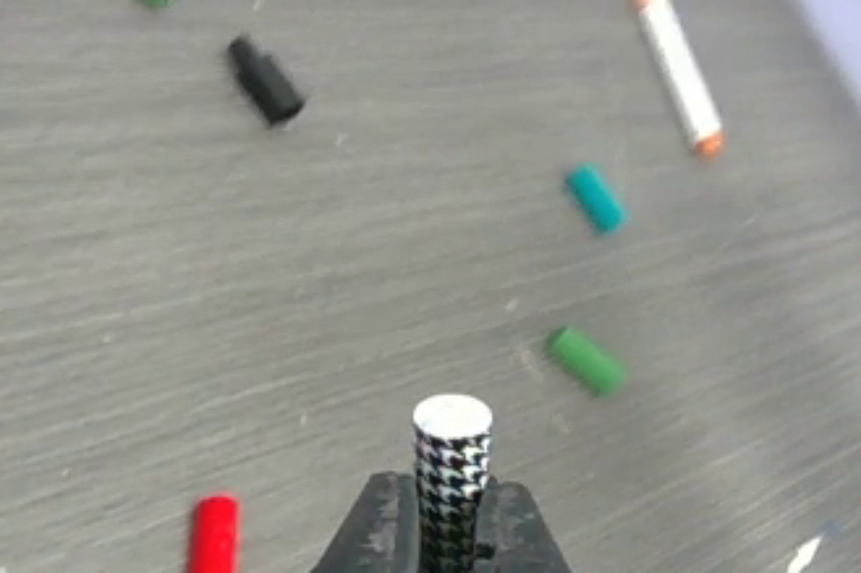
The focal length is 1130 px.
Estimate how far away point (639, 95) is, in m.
0.56
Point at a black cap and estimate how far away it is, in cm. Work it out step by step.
Position in the image: (263, 77)
Opposite edges: (232, 40), (292, 119)
Size in pixels = √((292 − 232)² + (119 − 40)²) = 99 px
True size ≈ 3.7 cm
Depth = focal length × true size ÷ size in pixels = 1130 × 3.7 ÷ 99 = 42.2 cm
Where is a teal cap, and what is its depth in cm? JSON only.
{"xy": [592, 197], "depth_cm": 49.2}
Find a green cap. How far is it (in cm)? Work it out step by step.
Position in the image: (584, 359)
Opposite edges: (550, 333), (618, 387)
Size in pixels = √((618 − 550)² + (387 − 333)²) = 87 px
True size ≈ 3.4 cm
Depth = focal length × true size ÷ size in pixels = 1130 × 3.4 ÷ 87 = 44.2 cm
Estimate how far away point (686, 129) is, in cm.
57.3
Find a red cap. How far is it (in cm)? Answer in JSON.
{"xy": [210, 548], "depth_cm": 31.8}
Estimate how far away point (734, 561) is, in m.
0.45
